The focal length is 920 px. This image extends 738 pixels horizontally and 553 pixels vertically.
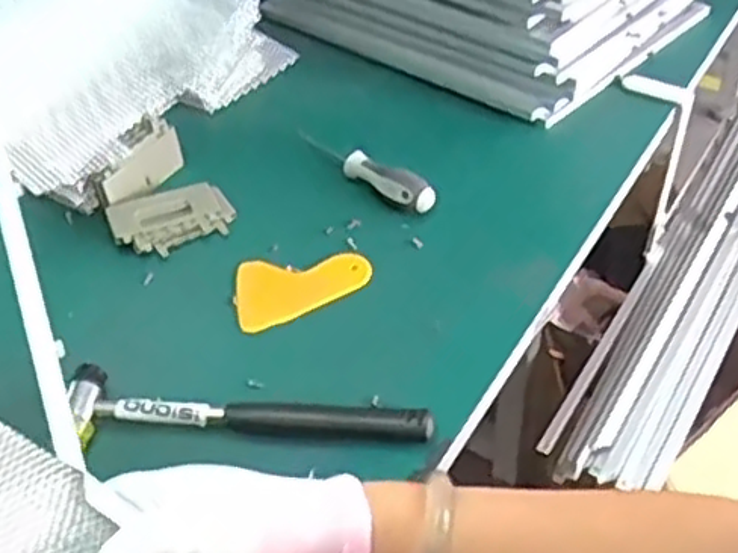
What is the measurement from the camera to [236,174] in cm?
77.8

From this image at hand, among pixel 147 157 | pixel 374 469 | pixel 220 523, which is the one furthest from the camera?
pixel 147 157

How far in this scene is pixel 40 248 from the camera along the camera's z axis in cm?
71.8

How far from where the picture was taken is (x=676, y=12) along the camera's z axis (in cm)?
95.0

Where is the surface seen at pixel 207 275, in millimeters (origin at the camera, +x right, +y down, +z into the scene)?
(-124, -1, 703)

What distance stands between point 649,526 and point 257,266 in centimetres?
36.4

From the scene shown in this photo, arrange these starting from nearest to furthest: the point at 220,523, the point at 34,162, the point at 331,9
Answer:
the point at 220,523 → the point at 34,162 → the point at 331,9

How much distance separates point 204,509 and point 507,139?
464 mm

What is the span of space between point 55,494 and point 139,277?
27.5cm

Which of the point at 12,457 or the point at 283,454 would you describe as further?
the point at 283,454

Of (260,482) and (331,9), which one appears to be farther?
(331,9)

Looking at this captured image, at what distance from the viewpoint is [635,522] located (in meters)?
0.43

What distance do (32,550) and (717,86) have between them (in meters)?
1.90

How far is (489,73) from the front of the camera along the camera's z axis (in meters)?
0.82

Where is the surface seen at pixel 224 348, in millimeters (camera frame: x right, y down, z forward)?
(-103, 51, 653)

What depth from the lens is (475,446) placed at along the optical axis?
1.37m

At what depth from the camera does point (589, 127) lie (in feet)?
2.71

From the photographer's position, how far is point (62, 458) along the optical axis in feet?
1.50

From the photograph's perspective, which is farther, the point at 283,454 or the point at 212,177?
the point at 212,177

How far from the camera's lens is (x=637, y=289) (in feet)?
3.09

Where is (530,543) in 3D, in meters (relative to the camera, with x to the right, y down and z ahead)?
(0.077, 0.127, 0.440)

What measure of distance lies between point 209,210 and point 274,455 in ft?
0.75

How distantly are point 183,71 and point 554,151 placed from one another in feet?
1.09
